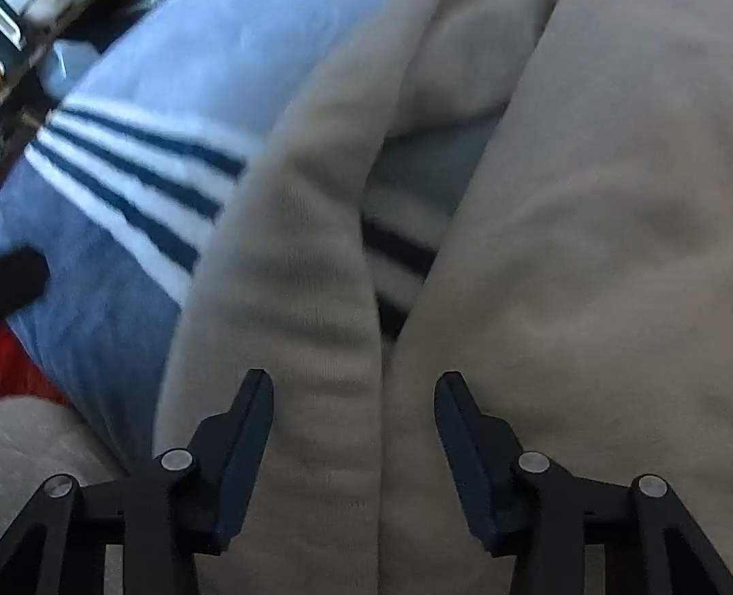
Q: What's the distance from my viewpoint to the beige sweatshirt near 667,225 (inches)? Answer in a sentence.
A: The camera is separated from the beige sweatshirt near 667,225 by 3.9 inches.
Q: How much distance separates the camera from the spot at 368,512 (inches)? Answer in a sentence.
A: The spot at 368,512 appears at a camera distance of 4.6 inches.
Q: Estimate the camera's range to the spot at 39,331. Report lengths in inches. Answer in a sentence.
A: Seen from the camera, the spot at 39,331 lies at a depth of 8.6 inches.
